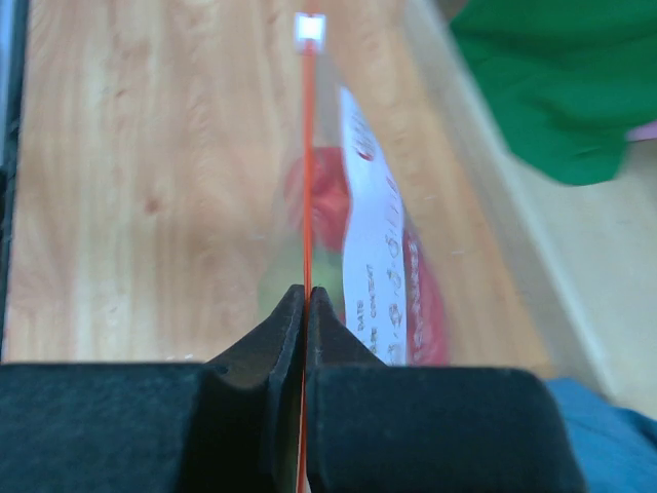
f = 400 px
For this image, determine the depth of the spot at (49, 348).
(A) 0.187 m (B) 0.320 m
B
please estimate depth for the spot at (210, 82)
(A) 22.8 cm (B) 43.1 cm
B
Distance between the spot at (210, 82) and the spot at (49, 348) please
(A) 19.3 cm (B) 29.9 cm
B
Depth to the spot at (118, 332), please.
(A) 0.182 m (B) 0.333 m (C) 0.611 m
B
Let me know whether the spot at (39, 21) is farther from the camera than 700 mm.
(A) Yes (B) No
B
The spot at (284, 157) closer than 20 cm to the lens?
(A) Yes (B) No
B
